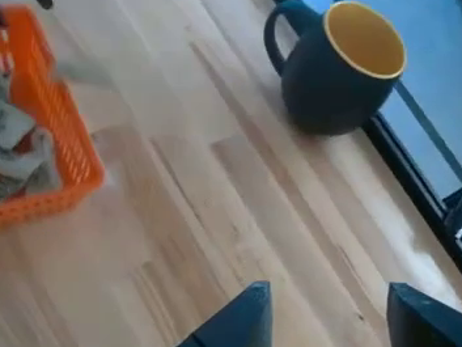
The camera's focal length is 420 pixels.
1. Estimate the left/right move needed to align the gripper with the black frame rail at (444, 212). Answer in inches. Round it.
6 in to the right
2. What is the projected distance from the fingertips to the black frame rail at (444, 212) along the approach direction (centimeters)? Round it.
34 cm
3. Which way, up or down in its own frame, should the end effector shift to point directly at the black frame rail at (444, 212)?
down
